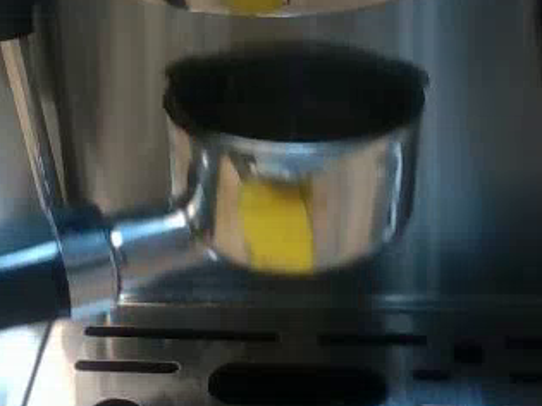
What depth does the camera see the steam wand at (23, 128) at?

12.9 in.

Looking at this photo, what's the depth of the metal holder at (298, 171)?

9.1 in.

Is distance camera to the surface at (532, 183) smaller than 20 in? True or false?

True.

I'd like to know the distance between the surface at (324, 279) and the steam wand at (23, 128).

4.5 in.

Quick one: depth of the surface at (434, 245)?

13.9 in.

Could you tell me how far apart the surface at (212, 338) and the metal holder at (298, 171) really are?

5.4 in.

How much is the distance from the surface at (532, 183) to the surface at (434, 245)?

1.5 in.

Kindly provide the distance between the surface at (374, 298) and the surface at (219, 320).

2.1 in.

